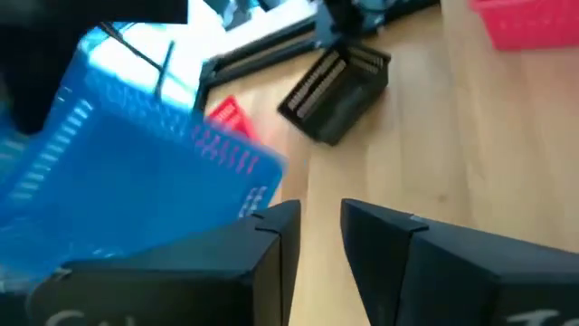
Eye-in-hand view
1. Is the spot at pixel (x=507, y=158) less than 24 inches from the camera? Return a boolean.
True
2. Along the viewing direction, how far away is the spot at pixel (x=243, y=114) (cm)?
60.6 centimeters
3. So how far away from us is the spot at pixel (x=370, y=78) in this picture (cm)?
47.7 centimeters
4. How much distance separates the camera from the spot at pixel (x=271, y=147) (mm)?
552 millimeters
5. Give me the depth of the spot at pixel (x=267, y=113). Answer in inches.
23.7 inches
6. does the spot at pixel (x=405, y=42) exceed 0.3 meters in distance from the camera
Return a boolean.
True
